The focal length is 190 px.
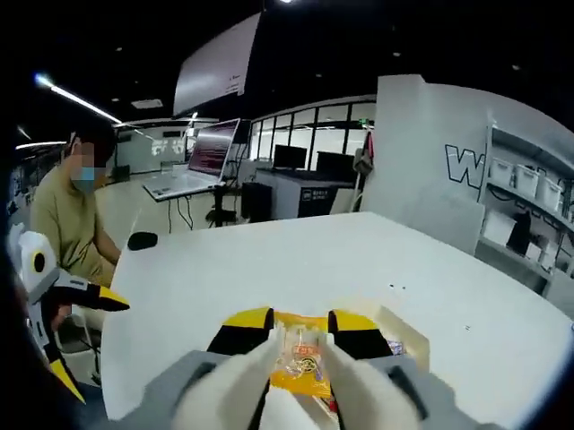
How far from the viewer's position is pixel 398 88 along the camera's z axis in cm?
187.8

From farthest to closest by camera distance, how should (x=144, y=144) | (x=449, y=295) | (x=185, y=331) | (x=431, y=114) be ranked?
(x=144, y=144) → (x=431, y=114) → (x=449, y=295) → (x=185, y=331)

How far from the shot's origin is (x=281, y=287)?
0.368 m

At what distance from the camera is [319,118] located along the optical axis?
12.685 ft

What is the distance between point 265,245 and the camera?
52.5cm

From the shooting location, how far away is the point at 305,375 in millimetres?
170

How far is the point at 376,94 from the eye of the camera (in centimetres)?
260.0

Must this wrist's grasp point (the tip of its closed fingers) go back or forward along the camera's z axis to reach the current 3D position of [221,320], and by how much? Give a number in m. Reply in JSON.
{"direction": "forward", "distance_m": 0.132}

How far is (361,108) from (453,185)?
2.298 meters

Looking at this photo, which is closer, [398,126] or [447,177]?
[447,177]

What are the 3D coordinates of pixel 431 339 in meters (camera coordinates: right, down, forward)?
(0.248, 0.215, 0.235)

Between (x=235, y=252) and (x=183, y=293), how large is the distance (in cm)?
19.3

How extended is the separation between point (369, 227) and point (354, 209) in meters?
1.999

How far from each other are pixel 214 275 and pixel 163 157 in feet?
19.821

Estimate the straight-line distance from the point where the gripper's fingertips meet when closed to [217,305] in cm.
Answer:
23.7

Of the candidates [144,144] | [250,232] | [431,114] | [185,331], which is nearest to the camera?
[185,331]

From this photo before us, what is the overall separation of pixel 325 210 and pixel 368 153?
3.269 ft

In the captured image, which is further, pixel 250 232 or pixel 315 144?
pixel 315 144

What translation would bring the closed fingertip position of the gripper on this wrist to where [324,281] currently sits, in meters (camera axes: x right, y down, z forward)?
(0.046, 0.072, 0.275)

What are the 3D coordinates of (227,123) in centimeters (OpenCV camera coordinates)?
(-27.3, -39.0, 62.0)

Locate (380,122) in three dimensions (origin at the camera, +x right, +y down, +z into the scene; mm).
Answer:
(1172, -1449, 2228)

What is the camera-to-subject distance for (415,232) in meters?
0.833

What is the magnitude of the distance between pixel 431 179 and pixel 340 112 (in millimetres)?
2475

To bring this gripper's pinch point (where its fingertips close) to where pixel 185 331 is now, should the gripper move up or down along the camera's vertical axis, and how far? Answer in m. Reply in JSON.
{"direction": "down", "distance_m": 0.109}

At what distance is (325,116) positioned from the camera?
12.262ft

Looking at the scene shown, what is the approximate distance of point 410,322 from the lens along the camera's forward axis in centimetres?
28.6
